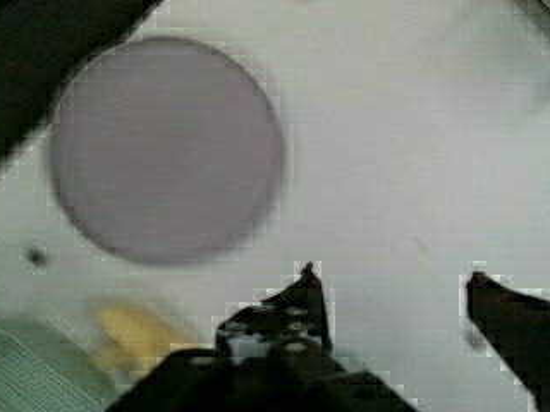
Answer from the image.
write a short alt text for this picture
a blurry wrist-camera view of a black gripper above a white surface with a round purplish-grey disc and a yellow object.
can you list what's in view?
round purplish-grey disc, yellow object, pale green ridged item, black gripper parts, white surface
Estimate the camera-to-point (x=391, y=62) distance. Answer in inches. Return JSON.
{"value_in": 18}
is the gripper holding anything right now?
no, it looks empty
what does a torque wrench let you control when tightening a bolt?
how much torque is applied
